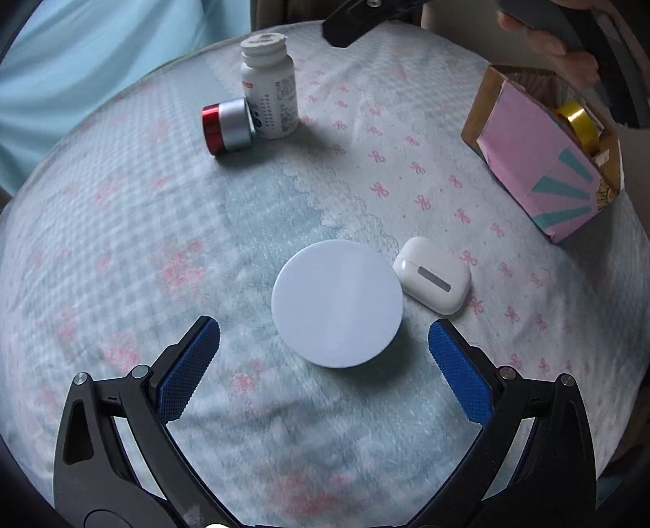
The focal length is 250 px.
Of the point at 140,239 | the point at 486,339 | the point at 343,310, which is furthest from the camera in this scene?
the point at 140,239

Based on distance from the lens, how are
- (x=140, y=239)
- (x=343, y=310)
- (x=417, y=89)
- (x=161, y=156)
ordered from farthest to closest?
(x=417, y=89)
(x=161, y=156)
(x=140, y=239)
(x=343, y=310)

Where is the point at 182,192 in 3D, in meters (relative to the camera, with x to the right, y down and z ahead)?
(-0.133, -0.053, 0.203)

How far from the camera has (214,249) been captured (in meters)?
0.179

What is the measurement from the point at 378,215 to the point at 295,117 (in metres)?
0.132

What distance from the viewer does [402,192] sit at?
0.664 feet

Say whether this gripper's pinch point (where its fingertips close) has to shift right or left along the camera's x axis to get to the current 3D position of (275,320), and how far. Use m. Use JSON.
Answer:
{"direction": "left", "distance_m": 0.025}

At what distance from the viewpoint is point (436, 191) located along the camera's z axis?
0.669 feet

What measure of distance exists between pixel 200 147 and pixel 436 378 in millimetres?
300

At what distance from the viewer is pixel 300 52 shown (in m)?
0.333

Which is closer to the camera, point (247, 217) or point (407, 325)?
point (407, 325)

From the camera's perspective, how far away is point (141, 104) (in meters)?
0.289

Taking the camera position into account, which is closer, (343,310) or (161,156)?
(343,310)

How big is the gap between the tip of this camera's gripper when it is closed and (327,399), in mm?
59

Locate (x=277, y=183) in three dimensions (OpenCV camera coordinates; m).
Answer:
(-0.041, -0.056, 0.207)

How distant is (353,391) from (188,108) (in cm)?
37.3

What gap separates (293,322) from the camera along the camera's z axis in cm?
12.1

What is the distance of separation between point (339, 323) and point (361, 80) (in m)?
0.317

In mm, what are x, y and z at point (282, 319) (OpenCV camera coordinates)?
(-21, 36, 122)

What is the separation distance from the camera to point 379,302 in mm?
125

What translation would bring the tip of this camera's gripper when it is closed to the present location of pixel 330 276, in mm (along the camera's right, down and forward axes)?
(3, -21, 0)

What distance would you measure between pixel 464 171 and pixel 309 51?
1.097 feet

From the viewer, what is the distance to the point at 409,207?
0.197 m

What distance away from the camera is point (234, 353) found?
14.6cm

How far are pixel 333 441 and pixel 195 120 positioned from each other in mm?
352

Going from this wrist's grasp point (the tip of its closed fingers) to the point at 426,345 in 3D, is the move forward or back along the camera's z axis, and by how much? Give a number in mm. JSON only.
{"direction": "forward", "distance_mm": 19}

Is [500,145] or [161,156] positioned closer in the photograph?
[500,145]
